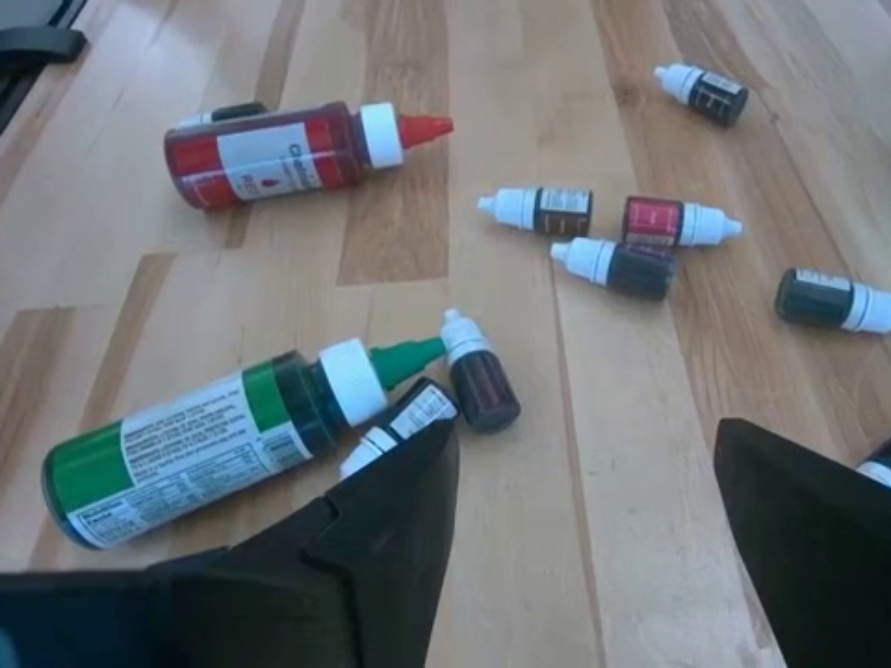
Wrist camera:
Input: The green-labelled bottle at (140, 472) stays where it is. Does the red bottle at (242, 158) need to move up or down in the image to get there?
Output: Down.
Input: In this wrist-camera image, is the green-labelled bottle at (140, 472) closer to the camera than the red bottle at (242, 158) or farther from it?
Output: Closer.
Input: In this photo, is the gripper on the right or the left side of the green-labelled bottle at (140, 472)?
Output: Right.
